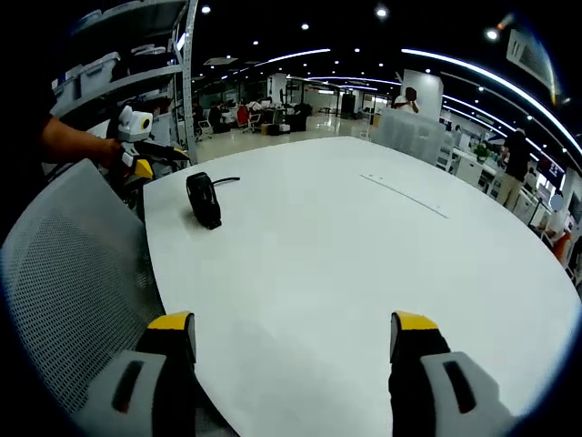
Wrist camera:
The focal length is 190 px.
Compared with pixel x=139, y=282, is pixel x=241, y=137 closer to the camera? Yes or no?
No
Length of the straight line joining pixel x=241, y=137 and pixel x=433, y=200 (inches)?
193.3 inches
Tell me the distance from the camera to pixel x=433, y=200. [inches]
18.2 inches
